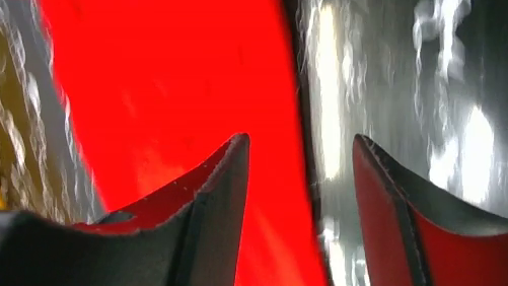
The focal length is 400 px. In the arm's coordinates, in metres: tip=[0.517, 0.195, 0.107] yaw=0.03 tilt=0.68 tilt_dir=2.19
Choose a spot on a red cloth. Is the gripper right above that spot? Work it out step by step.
Red cloth: pixel (176, 90)
Where the gripper would land: (368, 78)
Gap right in the picture ≈ -0.126 m
Gap up in the picture ≈ -0.016 m
Picture right, in the arm's axes = (cos(yaw), sin(yaw)) = (cos(0.03), sin(0.03)) = (1.000, 0.030)
Picture up, in the arm's axes = (-sin(yaw), cos(yaw)) = (-0.030, 1.000)
Move = gap right · picture right + gap up · picture up = -0.126 · (1.000, 0.030) + (-0.016) · (-0.030, 1.000) = (-0.126, -0.020) m
Goal = tip + move = (0.517, 0.195) + (-0.126, -0.020) = (0.391, 0.175) m
Length of the move = √((-0.126)² + (-0.020)²) = 0.128 m
Lined up (within 0.02 m)? 0.128 ≥ 0.02, so no
